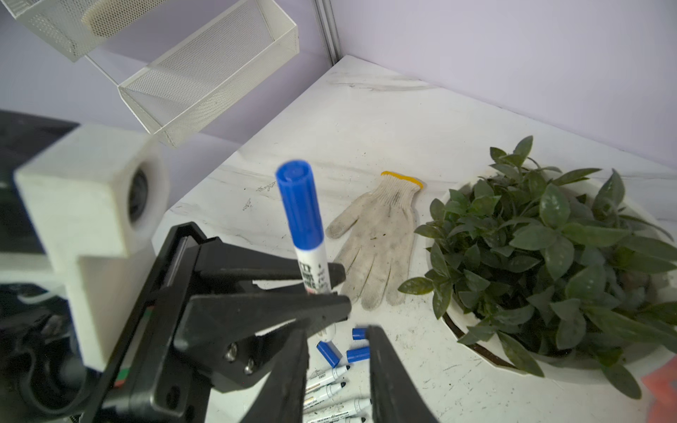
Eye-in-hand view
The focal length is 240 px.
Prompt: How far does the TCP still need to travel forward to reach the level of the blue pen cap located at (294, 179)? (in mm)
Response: Something like 11 mm.

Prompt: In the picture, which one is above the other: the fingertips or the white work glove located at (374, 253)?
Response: In the picture, the white work glove located at (374, 253) is above the fingertips.

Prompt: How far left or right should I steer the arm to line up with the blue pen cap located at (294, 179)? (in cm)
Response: Looks like 1.2 cm to the left.

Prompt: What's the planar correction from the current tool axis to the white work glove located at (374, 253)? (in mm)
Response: Go 67 mm to the right and 143 mm down.

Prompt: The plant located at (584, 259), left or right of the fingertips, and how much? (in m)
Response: About 0.151 m to the right, I think.

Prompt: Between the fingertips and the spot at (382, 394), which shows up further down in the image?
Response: In the image, the spot at (382, 394) appears further down.

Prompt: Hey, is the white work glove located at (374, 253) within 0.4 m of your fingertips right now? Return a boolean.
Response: true

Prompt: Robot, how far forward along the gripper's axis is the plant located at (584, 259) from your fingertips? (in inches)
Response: Approx. 2.0 in.

